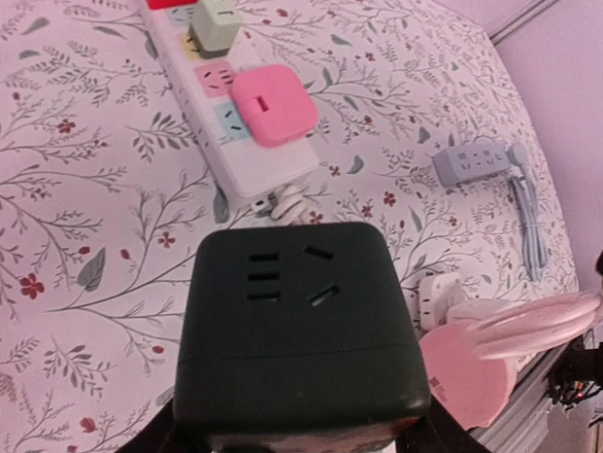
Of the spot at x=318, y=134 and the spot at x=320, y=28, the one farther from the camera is the spot at x=320, y=28.
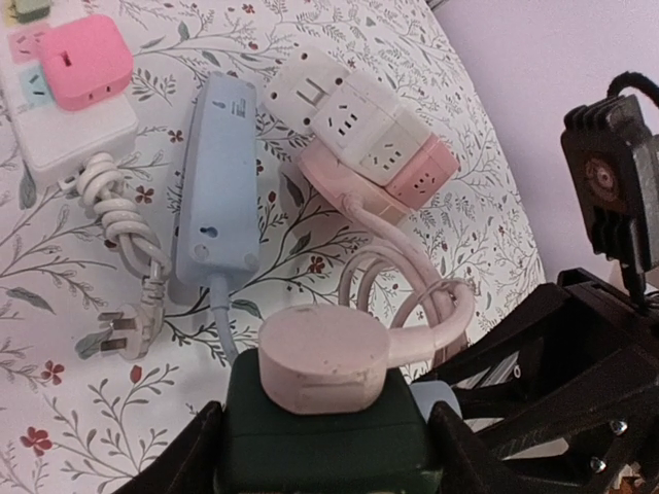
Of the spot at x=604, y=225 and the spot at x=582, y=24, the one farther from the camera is the spot at x=582, y=24.
